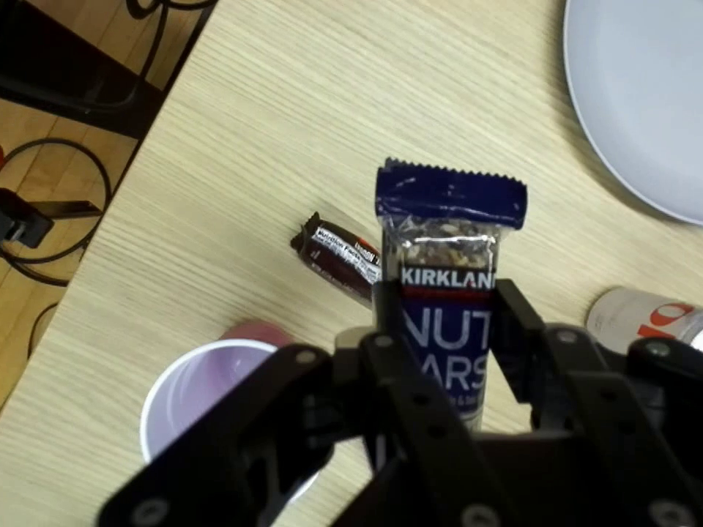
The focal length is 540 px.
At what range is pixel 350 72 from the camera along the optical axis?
0.36 meters

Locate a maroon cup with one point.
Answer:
(203, 396)

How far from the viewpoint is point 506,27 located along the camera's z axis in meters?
0.37

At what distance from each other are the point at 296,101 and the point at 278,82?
17 mm

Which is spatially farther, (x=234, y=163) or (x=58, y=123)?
(x=58, y=123)

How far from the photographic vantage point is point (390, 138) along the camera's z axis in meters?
0.37

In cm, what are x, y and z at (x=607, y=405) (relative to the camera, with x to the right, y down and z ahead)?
(4.5, 2.5, 9.5)

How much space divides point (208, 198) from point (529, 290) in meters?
0.24

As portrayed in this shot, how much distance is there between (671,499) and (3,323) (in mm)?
1316

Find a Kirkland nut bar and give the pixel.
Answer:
(452, 245)

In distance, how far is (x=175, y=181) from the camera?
361 mm

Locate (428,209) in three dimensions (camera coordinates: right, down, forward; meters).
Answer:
(0.022, -0.015, 0.152)

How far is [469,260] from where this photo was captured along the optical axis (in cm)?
15.4

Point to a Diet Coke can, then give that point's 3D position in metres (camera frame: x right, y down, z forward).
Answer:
(643, 318), at (0.189, 0.036, 0.350)

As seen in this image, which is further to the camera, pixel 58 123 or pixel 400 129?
pixel 58 123

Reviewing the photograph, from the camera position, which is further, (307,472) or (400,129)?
(400,129)

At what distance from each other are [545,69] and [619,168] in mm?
87

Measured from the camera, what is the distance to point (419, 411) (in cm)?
9.4

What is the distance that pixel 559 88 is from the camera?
0.38 m

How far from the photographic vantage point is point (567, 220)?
0.39 meters

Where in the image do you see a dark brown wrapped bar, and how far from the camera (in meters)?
[337, 257], 0.349 meters
